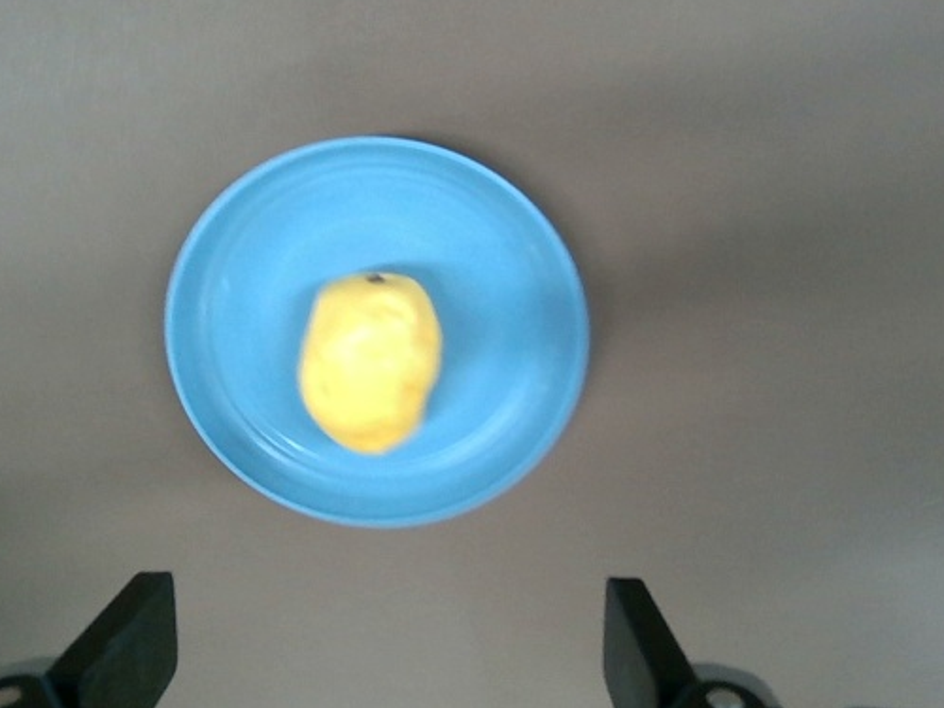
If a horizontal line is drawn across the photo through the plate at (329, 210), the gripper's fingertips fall below it.
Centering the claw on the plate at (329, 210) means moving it 0.04 metres left and 0.09 metres up.
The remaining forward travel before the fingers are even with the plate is 0.20 metres.
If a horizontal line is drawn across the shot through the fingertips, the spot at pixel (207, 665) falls below it.
